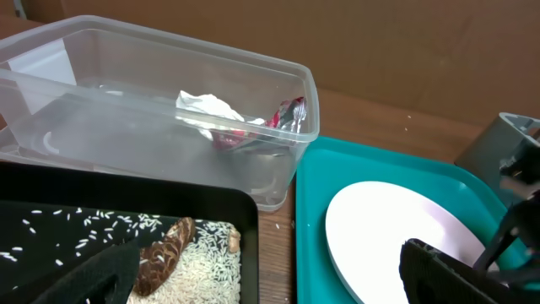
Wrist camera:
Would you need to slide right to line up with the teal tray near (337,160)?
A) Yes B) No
A)
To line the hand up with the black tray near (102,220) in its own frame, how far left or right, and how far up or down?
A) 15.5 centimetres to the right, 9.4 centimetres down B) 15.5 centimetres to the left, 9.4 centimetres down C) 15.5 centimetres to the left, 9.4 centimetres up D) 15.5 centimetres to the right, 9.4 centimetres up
B)
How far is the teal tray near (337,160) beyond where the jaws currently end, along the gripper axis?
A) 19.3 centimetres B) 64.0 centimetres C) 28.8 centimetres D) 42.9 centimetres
C)
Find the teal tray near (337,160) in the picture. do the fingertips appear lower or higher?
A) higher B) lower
B)
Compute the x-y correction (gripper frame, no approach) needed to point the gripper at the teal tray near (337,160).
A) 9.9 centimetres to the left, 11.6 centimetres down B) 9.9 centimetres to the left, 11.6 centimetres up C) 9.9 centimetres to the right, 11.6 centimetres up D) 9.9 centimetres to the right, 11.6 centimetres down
D)
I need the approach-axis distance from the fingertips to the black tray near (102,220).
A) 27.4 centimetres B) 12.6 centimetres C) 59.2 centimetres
B)
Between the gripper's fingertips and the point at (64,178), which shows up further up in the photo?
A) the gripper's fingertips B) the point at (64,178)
B)
